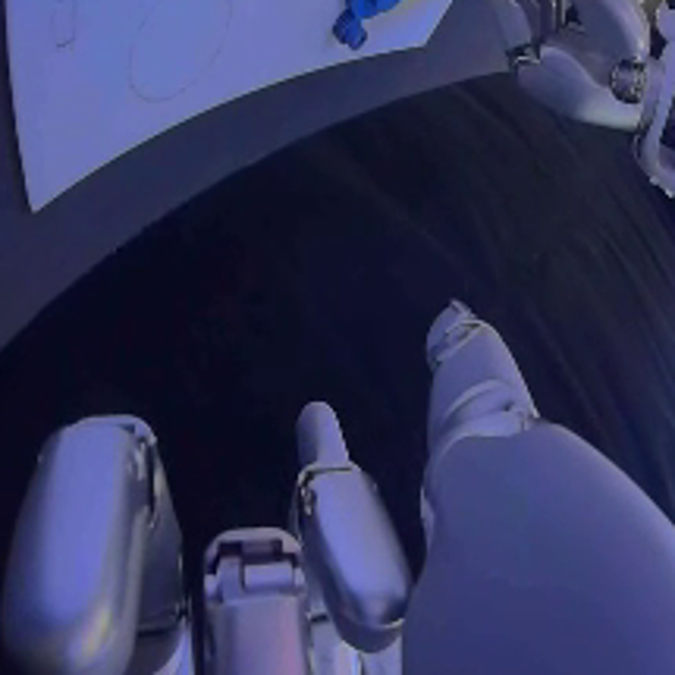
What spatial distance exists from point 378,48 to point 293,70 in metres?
0.11

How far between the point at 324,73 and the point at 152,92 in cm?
18.7

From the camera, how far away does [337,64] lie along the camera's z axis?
378 mm

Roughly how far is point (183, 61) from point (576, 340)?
3.517ft

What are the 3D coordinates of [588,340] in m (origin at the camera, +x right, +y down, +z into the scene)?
(0.694, -0.024, 1.060)

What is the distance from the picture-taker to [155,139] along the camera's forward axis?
274mm

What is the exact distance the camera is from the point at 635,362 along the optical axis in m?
1.20

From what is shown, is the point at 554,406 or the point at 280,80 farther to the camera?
the point at 554,406

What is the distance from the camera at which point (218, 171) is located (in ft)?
1.17

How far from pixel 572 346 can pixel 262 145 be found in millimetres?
927

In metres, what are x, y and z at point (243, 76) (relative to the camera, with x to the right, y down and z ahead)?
(-0.068, -0.145, 0.285)

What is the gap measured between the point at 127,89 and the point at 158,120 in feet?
0.13

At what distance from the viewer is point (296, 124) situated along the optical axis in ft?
1.32

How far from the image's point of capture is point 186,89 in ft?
0.83

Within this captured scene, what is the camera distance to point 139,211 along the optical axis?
0.31 metres

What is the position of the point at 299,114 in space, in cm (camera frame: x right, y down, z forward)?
(-4.0, -16.8, 39.5)

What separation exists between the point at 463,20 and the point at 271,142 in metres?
0.28

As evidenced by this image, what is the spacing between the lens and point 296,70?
1.070 feet

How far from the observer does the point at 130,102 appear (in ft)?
0.73
